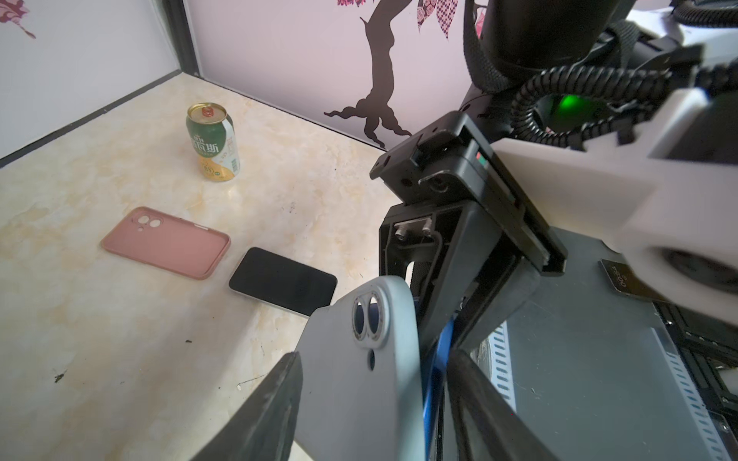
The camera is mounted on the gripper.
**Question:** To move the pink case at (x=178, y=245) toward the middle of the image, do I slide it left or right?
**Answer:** right

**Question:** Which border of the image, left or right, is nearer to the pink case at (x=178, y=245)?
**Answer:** left

